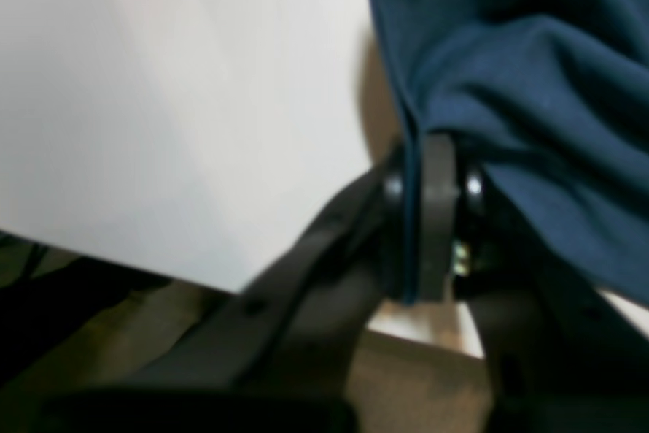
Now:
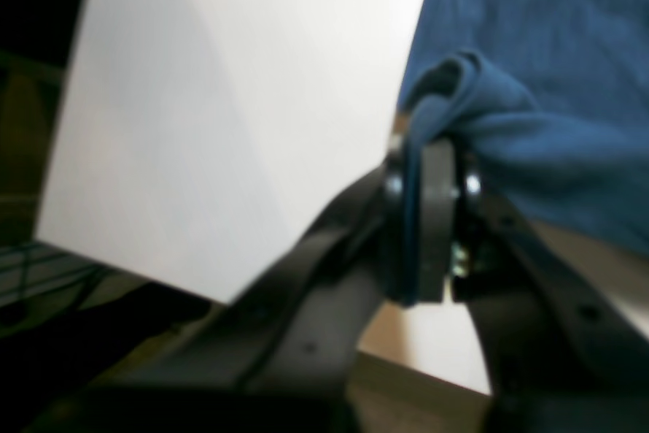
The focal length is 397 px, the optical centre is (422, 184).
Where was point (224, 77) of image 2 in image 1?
out of view
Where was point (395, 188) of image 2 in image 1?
on the gripper
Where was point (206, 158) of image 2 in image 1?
out of view
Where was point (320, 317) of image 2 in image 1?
on the gripper
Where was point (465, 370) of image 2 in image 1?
hidden
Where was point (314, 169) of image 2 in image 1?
out of view
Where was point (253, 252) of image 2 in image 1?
[99, 130]
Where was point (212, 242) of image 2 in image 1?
[20, 114]
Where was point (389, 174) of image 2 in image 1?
on the gripper
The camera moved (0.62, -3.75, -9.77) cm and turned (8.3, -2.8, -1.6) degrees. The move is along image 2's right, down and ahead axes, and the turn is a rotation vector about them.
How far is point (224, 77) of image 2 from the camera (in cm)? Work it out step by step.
Same point in image 1: out of view, so can't triangulate
Depth ≈ 21.2 cm
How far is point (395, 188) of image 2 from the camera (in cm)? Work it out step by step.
Same point in image 1: it moves with the camera, so can't triangulate
Depth ≈ 9.7 cm
